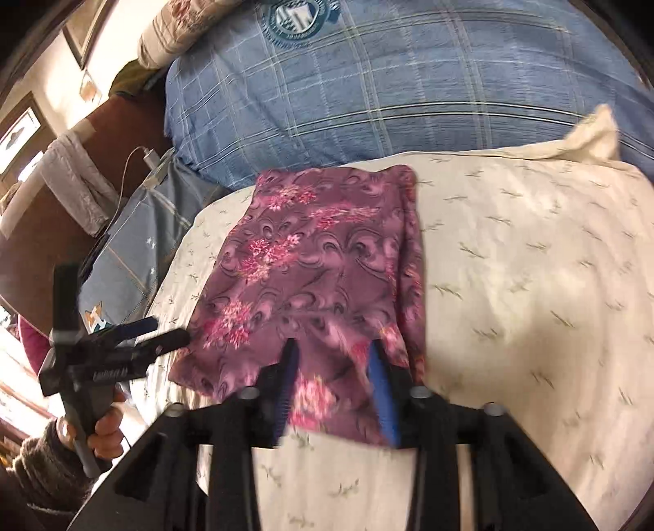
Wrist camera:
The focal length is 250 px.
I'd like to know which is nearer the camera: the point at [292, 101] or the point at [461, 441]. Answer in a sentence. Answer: That would be the point at [461, 441].
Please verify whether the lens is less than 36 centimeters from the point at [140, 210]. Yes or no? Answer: no
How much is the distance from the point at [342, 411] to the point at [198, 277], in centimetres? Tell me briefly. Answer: Roughly 31.2 centimeters.
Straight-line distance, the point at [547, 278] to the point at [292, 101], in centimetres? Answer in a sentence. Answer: It comes to 42.8 centimeters.
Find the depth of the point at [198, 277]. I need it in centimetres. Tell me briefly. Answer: About 34.7 centimeters from the camera.
